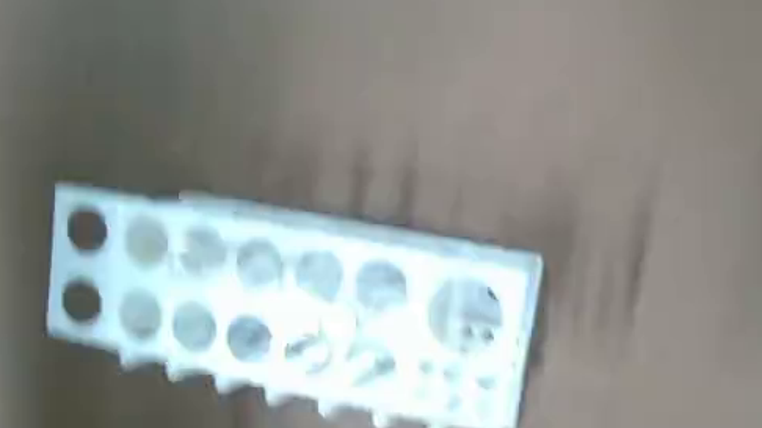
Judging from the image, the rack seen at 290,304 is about 24 cm long.
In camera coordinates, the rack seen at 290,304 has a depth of 26 cm.
